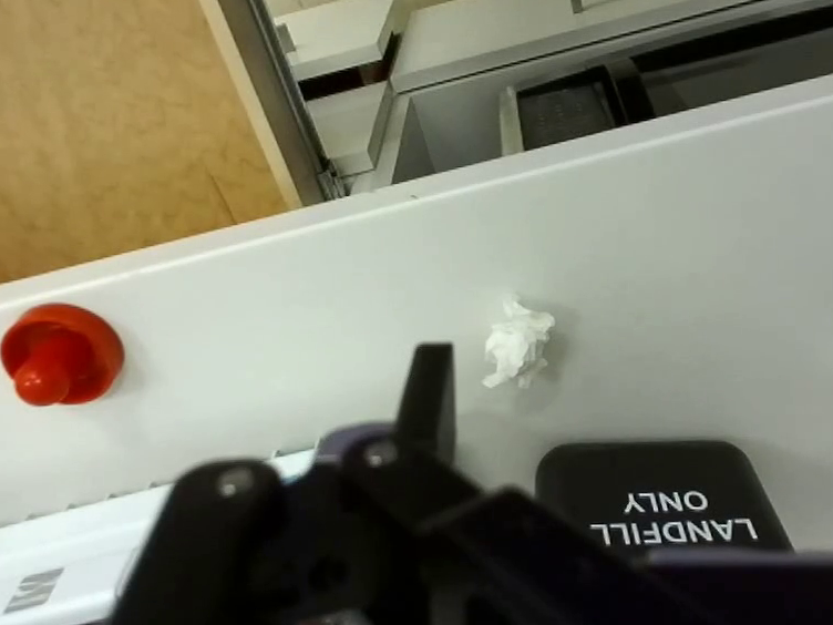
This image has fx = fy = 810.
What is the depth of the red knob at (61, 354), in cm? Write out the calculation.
Real size ≈ 6.8 cm
Edges: (59, 303), (64, 403)
Size in pixels = sqrt((64 - 59)^2 + (403 - 303)^2) = 100 px
Distance from the camera = focal length * real size / size in pixels = 810 * 6.8 / 100 = 55.1 cm
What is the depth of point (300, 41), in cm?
102.4
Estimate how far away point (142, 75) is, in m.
0.65
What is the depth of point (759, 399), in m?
0.64
